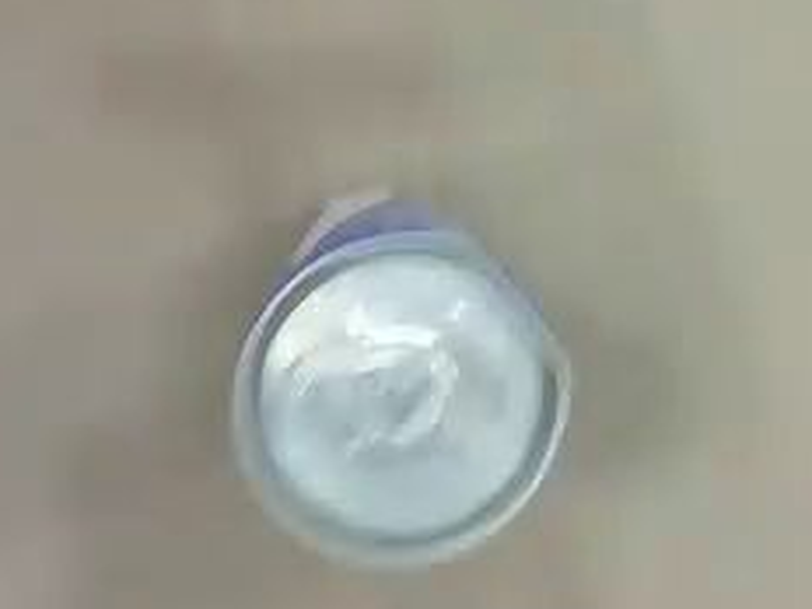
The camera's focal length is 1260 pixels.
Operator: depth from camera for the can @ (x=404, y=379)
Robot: 20.1 cm
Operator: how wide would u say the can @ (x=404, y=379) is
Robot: 5.3 cm
